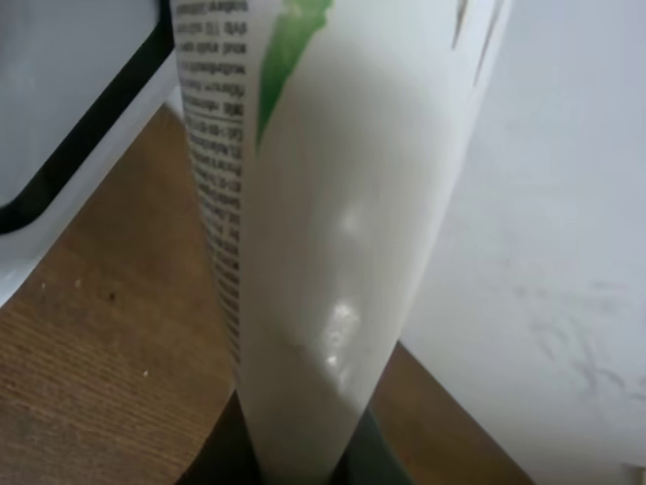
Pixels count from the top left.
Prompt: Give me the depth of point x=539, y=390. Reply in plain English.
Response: Close to 36.0cm.

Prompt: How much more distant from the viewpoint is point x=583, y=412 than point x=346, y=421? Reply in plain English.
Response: That's about 29.7cm.

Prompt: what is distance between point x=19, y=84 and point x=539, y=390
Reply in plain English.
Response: Roughly 38.9cm.

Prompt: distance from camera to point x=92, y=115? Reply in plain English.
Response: Maybe 11.0cm.

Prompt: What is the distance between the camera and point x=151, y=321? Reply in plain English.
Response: 20.0cm or so.

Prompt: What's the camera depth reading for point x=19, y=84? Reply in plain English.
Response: Its depth is about 10.1cm.

